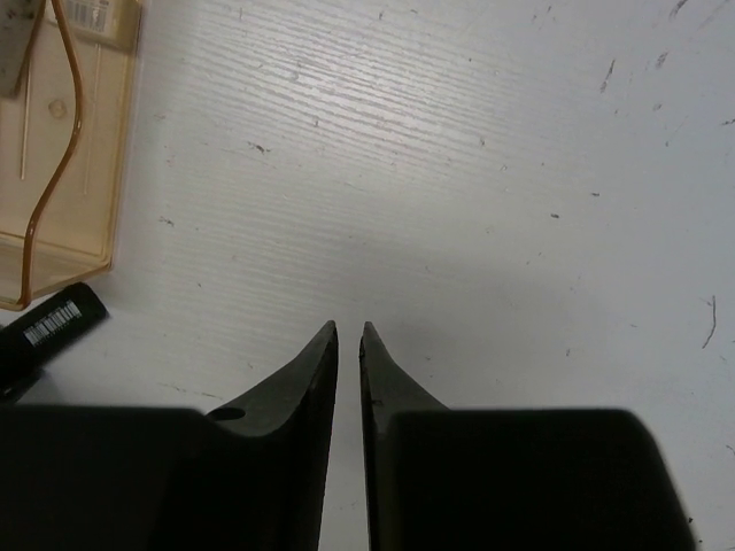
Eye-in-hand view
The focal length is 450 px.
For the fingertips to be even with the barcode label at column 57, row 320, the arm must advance 49 millimetres.
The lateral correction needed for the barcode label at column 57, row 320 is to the left.
